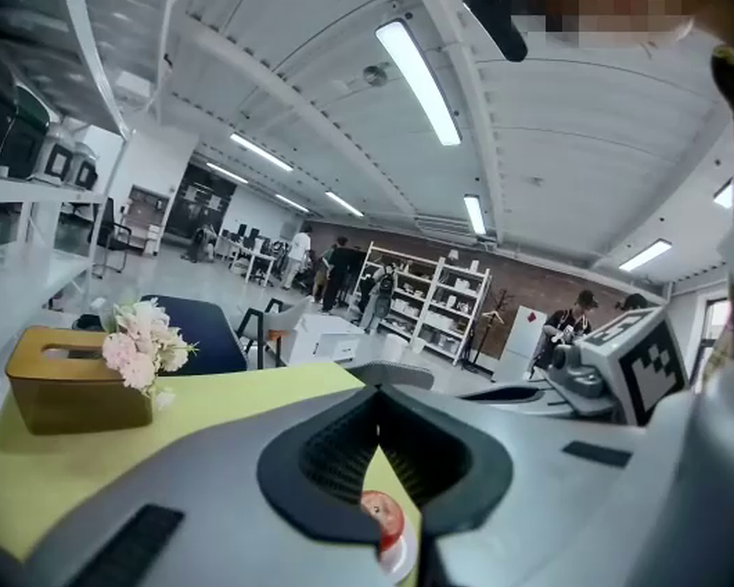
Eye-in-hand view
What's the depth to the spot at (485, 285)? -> around 144.3 inches
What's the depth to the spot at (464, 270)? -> around 151.3 inches
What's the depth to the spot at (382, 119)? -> around 78.1 inches
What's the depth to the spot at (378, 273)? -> around 159.3 inches
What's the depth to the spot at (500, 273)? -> around 149.3 inches
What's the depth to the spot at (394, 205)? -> around 175.5 inches
